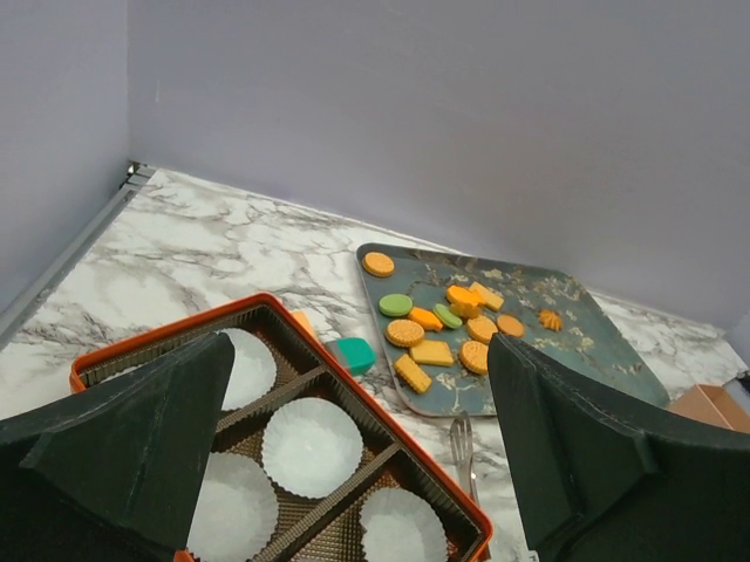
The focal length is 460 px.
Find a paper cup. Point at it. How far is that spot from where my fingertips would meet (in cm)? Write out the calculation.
Where the fingertips would meet: at (358, 345), depth ≈ 14.9 cm
Paper cup: at (311, 438), depth ≈ 43.9 cm
Forward = object depth - fingertip depth = 43.9 - 14.9 = 29.0 cm
Right of the fingertips ≈ -5.8 cm
Down from the fingertips ≈ 12.6 cm
Straight-line distance = √(forward² + right² + down²) = √(29.0² + (-5.8)² + 12.6²) = 32.1 cm
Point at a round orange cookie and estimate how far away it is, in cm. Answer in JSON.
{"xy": [472, 354], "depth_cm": 58.6}
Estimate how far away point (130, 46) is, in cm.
61.4
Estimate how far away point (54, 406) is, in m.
0.087
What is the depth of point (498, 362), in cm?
13.6
